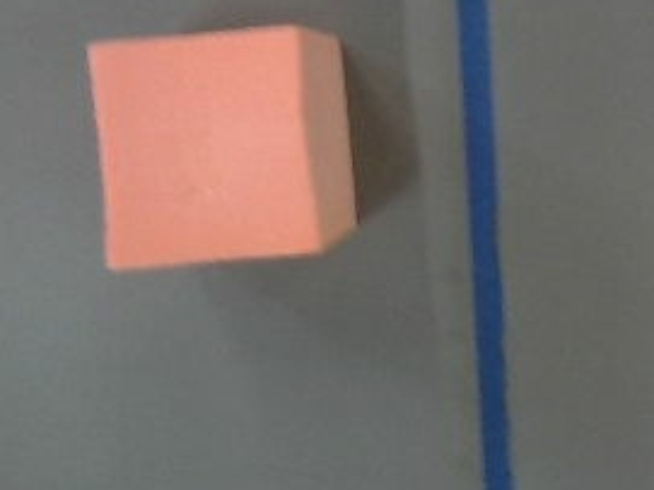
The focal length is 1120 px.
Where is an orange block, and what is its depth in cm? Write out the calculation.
Location: (223, 126)
Endpoints: (213, 31), (233, 260)
Size in pixels = sqrt((233 - 213)^2 + (260 - 31)^2) = 230 px
True size: about 6.2 cm
Distance from the camera = focal length * true size / size in pixels = 1120 * 6.2 / 230 = 30.2 cm
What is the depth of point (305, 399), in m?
0.367
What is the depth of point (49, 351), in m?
0.368
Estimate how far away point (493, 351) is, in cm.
36.4
